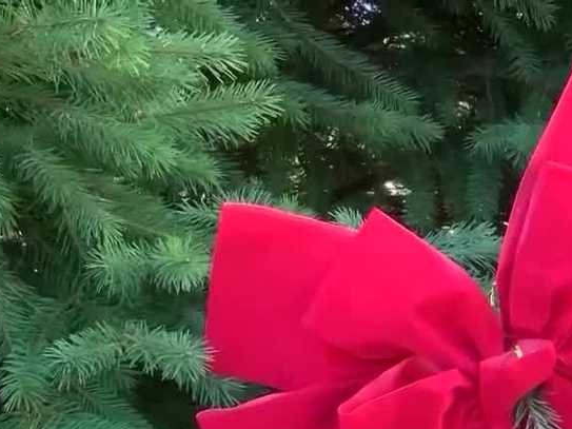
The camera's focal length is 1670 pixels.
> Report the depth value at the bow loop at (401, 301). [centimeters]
67.4
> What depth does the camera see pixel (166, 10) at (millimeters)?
822
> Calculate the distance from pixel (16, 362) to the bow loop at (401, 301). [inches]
8.0
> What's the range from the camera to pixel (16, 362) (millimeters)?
772
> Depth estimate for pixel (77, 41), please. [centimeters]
72.6
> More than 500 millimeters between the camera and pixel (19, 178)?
Yes
